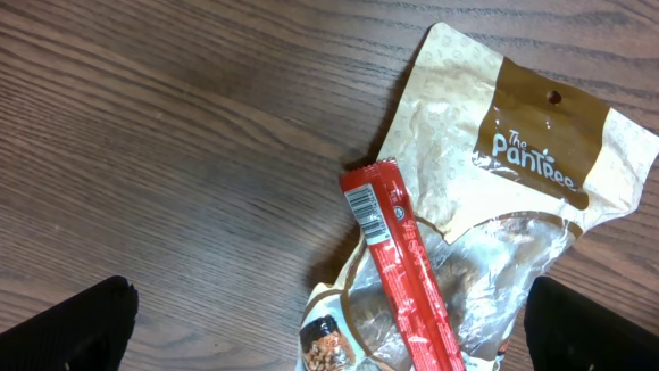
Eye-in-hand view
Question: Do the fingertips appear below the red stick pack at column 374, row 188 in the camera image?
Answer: Yes.

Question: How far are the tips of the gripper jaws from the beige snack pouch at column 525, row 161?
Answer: About 0.148 m.

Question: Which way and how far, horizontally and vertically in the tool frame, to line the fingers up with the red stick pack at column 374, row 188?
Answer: Right: 0.028 m, then down: 0.027 m.

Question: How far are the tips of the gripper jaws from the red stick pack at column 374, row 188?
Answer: About 0.112 m.

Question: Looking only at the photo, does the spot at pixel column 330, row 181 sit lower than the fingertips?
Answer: No.

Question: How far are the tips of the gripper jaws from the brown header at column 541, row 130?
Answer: About 0.160 m.

